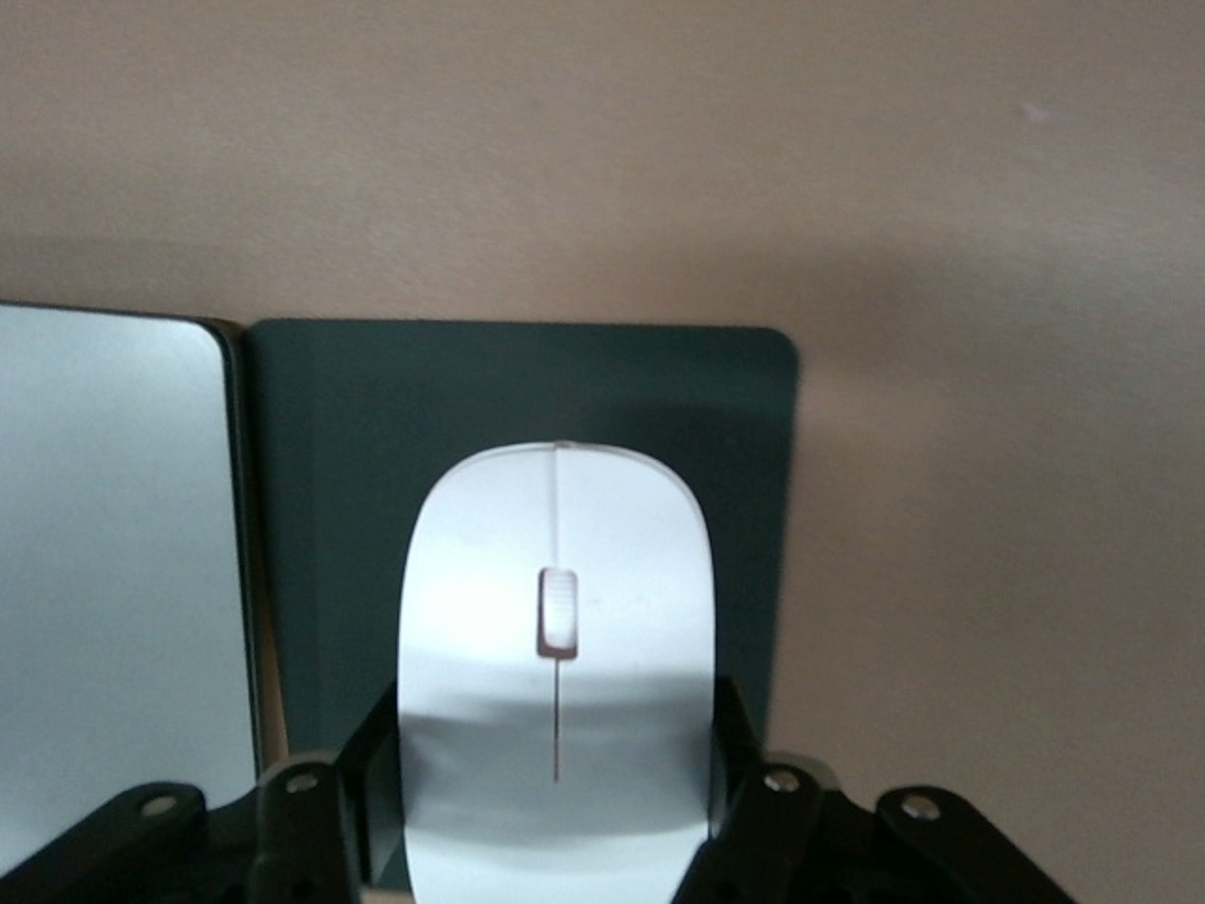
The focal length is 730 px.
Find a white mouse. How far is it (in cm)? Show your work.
Pixel: (558, 639)
Edges: (398, 673), (712, 673)
Apparent span = 712 - 398 = 314 px
Real span ≈ 5.6 cm
Depth = focal length · real span / apparent span = 730 · 5.6 / 314 = 13.0 cm
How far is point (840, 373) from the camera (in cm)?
20.6
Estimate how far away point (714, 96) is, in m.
0.189
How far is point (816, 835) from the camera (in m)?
0.103
